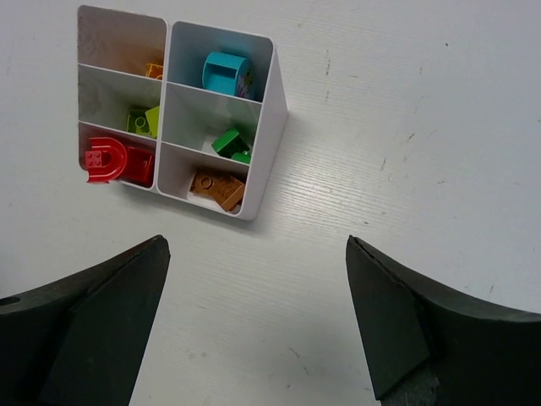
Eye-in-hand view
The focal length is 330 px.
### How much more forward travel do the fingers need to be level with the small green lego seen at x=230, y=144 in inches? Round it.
8 inches

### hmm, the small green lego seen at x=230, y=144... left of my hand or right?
Left

